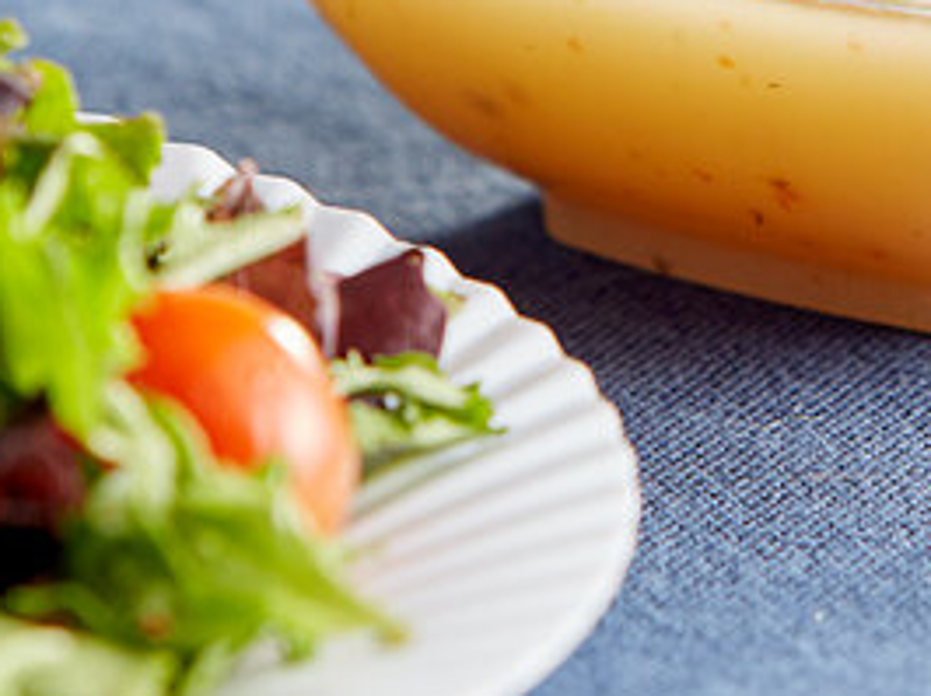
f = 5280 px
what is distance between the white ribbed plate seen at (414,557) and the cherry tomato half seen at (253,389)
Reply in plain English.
Best guess: 2.0 cm.

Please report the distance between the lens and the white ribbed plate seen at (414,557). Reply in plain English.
The depth is 44.6 cm.

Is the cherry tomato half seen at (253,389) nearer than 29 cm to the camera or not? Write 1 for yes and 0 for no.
0

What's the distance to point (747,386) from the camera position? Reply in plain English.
Depth: 52.4 cm.

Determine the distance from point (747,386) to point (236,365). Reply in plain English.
That's roughly 8.6 cm.

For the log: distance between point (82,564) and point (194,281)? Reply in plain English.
approx 4.1 cm

